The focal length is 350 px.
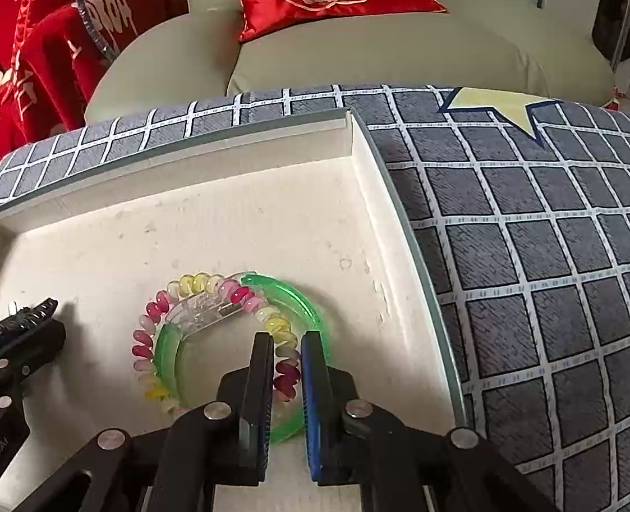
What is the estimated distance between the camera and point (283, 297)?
148 millimetres

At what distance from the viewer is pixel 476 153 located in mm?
202

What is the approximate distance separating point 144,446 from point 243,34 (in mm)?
700

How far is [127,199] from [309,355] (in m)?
0.17

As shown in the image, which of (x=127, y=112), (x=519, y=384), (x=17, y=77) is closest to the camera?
(x=519, y=384)

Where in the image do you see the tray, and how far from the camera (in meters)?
(366,166), 0.173 meters

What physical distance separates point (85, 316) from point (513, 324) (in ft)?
0.72

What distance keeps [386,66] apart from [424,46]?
87 mm

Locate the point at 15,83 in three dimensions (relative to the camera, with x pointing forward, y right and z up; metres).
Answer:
(0.470, -0.648, 0.387)

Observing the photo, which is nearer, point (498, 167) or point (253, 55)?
point (498, 167)

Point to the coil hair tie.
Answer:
(150, 340)

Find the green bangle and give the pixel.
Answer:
(293, 295)

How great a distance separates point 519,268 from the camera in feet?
0.52

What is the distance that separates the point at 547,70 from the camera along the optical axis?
414mm

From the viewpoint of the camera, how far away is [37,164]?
0.817 ft

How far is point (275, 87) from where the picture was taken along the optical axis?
17.17 inches

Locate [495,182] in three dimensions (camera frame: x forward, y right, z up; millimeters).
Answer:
(189, 112, 45)

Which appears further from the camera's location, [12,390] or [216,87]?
[216,87]

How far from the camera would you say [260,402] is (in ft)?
0.25

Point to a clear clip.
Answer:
(209, 315)

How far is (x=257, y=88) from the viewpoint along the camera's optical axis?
0.43 metres
